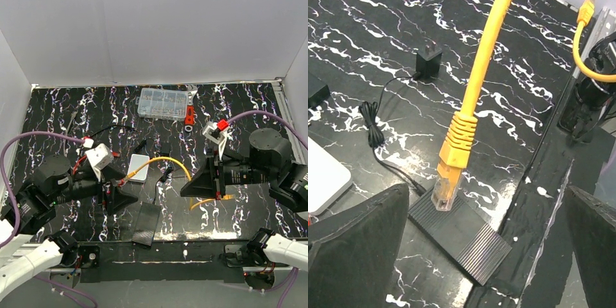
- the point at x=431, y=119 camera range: 0.474m
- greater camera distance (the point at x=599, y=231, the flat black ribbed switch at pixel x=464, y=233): the flat black ribbed switch at pixel x=464, y=233
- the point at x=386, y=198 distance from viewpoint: 0.123m
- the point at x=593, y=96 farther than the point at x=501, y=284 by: 0.105m
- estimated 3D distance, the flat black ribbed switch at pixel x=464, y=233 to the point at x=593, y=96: 0.334m
